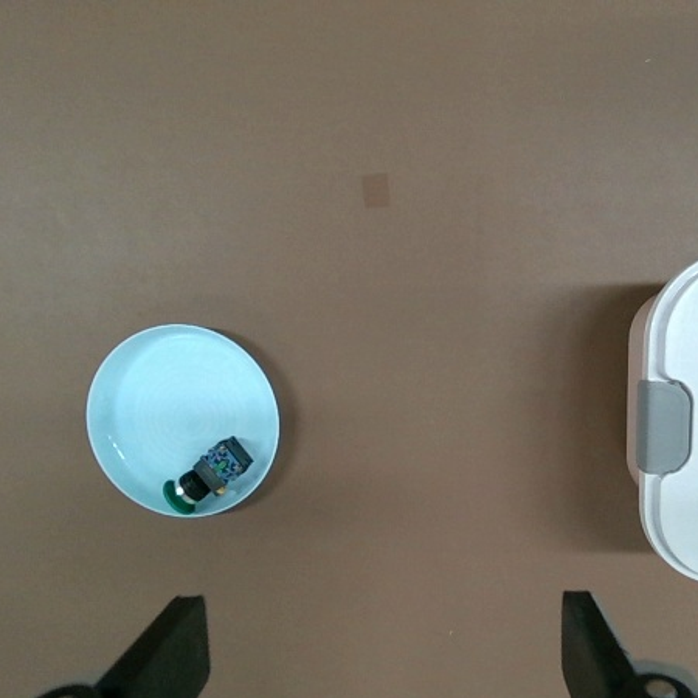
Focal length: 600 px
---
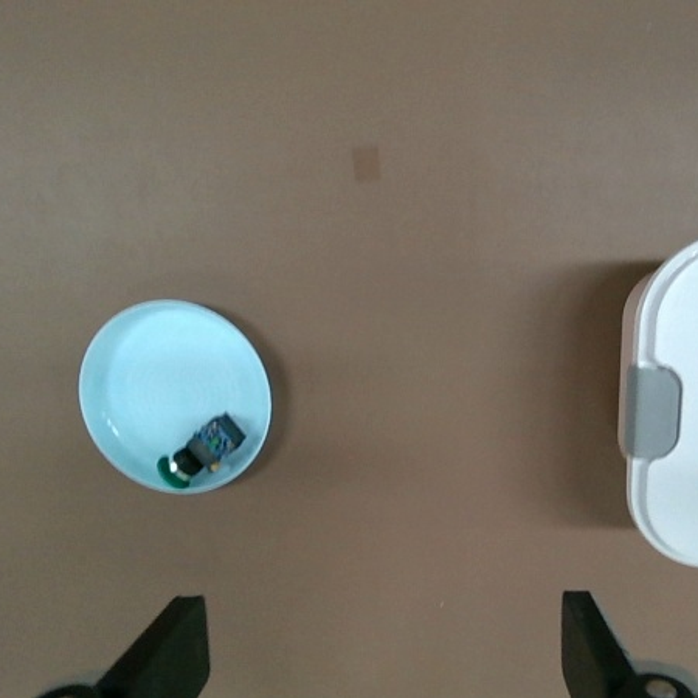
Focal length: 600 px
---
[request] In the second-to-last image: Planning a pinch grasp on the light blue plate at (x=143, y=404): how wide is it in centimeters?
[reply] 18.9 cm
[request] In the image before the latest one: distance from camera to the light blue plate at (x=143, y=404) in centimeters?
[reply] 57.9 cm
